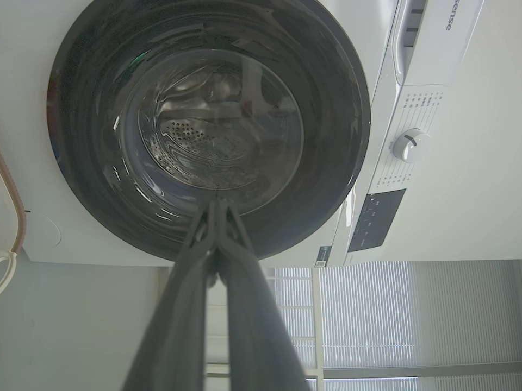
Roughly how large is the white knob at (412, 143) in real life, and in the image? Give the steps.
Real size ≈ 5.5 cm
Endpoints: (403, 160), (420, 131)
Apparent size = √((420 − 403)² + (160 − 131)²) = 34 px
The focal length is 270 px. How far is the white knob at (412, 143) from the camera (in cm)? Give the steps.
Depth = focal length × real size ÷ apparent size = 270 × 5.5 ÷ 34 = 43.7 cm
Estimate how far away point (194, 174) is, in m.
0.531
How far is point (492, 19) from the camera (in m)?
0.362
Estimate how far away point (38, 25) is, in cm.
36.0
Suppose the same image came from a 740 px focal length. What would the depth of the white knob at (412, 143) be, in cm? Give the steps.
Depth = focal length × real size ÷ apparent size = 740 × 5.5 ÷ 34 = 119.7 cm
